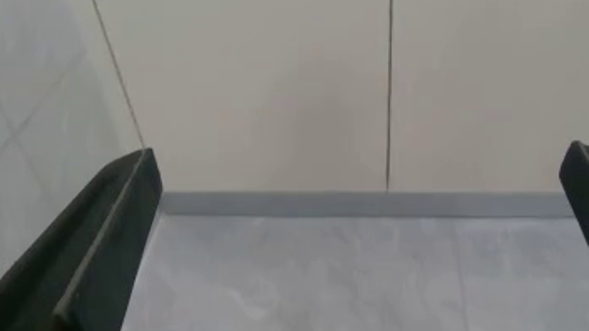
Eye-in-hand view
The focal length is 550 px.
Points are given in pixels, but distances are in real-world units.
The segment joining the point at column 14, row 92 and the point at column 452, row 285 has a length of 0.70 meters.
Looking through the camera, the point at column 452, row 285 is about 0.89 meters away.
The point at column 449, row 239 has a depth from the camera of 0.96 meters.
